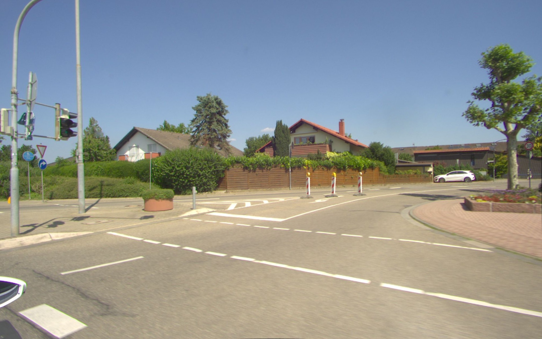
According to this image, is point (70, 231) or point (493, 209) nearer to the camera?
point (70, 231)

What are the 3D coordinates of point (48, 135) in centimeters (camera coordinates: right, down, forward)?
(-621, -105, 774)

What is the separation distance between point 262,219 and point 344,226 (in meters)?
2.93

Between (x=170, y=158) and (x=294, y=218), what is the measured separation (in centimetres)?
1314

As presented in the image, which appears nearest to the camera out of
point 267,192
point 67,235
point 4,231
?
point 67,235

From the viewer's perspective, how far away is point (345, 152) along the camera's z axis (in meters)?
30.3

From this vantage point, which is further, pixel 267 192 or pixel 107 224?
pixel 267 192

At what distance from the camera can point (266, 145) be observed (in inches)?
1389

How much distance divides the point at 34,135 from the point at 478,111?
1938 cm

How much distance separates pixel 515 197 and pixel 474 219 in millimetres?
4170

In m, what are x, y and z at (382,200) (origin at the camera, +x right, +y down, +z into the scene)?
(6.59, 1.46, 16.36)

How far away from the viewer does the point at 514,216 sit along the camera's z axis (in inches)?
371

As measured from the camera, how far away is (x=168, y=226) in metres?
8.43

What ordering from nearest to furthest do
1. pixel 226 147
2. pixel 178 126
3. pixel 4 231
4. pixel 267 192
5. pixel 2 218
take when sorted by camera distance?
1. pixel 4 231
2. pixel 2 218
3. pixel 267 192
4. pixel 226 147
5. pixel 178 126

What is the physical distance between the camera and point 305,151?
106ft

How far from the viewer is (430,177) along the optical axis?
102 ft

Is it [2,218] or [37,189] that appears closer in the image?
[2,218]

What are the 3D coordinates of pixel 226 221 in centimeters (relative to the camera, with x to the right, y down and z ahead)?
(-151, 153, 943)

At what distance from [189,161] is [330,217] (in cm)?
1304

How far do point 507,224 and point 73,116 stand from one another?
1334cm

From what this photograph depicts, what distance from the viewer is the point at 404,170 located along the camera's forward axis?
36299mm

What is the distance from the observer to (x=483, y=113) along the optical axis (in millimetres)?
15072

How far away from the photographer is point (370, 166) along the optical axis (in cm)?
2741
